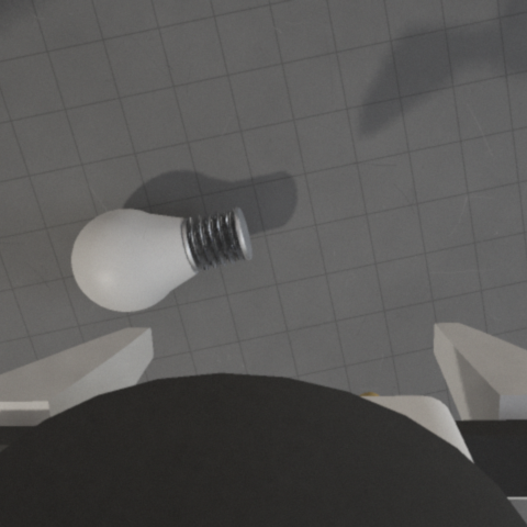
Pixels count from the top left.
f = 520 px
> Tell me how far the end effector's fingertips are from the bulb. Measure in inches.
3.8 inches
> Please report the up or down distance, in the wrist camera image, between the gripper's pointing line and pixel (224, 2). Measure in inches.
Up: 4.6 inches
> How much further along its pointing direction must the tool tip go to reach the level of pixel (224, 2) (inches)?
4.6 inches
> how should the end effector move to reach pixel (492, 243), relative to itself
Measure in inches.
Right: 3.8 inches, up: 0.2 inches, forward: 4.9 inches
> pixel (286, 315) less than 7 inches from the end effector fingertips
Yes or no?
Yes
